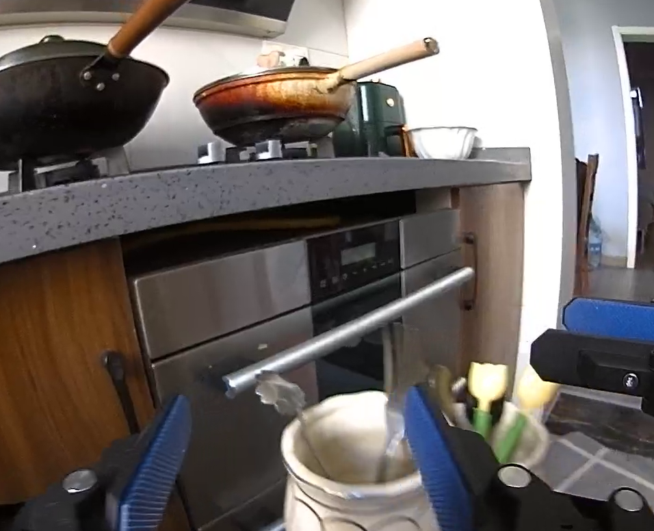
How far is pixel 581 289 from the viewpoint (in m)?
2.09

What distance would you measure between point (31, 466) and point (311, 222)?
0.42 m

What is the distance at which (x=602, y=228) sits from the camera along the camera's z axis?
3.02 metres

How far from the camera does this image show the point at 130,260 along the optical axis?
0.35 meters

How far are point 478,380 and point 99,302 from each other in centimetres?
29.0

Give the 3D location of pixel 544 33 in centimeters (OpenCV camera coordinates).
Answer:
(58.2, -61.9, 88.6)

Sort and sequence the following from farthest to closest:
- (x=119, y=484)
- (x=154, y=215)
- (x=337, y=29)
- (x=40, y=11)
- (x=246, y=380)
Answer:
(x=337, y=29), (x=40, y=11), (x=246, y=380), (x=154, y=215), (x=119, y=484)

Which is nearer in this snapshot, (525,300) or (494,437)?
(494,437)

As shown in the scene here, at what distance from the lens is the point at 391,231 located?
59.3 centimetres

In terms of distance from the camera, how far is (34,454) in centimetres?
25.6

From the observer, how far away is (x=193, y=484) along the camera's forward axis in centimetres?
37.9

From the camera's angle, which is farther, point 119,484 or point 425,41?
point 425,41

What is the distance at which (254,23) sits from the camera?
974 millimetres

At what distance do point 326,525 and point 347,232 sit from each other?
1.278ft

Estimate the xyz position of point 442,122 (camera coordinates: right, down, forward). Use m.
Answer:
(0.346, -0.425, 1.168)

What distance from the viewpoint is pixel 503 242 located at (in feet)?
3.11

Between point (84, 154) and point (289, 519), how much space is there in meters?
0.54

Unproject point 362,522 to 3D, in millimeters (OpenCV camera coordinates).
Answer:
(18, 113, 162)

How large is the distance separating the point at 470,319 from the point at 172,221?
26.71 inches

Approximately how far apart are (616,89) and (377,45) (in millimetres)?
2675

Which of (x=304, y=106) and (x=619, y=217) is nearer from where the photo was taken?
(x=304, y=106)

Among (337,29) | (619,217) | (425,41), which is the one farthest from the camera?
(619,217)

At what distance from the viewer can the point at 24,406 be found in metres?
0.25
